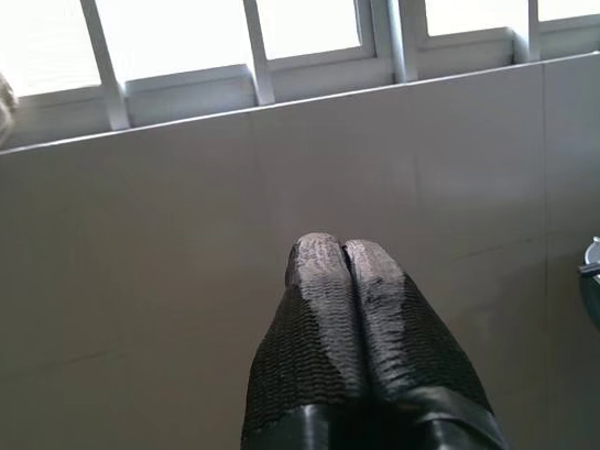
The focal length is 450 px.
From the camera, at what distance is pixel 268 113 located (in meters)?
0.469

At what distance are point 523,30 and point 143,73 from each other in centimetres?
49.2

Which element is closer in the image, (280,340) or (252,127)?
(280,340)

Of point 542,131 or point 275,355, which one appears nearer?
point 275,355

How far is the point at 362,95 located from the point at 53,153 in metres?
0.319

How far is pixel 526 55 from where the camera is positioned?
58.1cm

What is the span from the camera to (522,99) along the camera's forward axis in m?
0.538

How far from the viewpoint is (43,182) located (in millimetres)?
433

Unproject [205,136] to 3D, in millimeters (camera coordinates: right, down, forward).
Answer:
(-97, -90, 459)

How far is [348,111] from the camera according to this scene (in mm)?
489

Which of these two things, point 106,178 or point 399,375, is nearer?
point 399,375

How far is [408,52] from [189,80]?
0.880 ft

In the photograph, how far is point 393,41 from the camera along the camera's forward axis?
1.818 ft

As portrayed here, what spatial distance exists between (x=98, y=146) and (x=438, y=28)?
0.452m

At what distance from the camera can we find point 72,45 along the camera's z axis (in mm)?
493

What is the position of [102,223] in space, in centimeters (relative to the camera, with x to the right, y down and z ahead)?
(-19.8, -0.1, 45.6)

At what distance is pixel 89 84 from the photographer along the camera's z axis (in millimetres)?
498

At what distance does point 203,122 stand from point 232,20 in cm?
15.6

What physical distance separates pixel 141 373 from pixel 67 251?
0.520ft

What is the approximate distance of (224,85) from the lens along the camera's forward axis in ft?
1.727

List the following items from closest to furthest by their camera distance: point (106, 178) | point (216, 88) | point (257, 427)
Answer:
point (257, 427) < point (106, 178) < point (216, 88)

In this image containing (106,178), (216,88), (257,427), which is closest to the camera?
(257,427)

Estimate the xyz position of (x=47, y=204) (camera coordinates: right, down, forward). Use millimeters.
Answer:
(-244, -20, 439)
